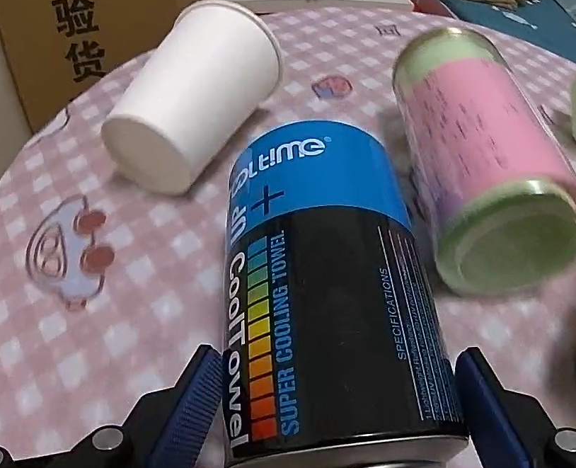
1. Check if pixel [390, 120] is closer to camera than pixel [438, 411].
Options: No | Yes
No
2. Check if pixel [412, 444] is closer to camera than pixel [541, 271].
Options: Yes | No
Yes
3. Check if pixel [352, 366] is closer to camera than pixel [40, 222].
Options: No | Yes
Yes
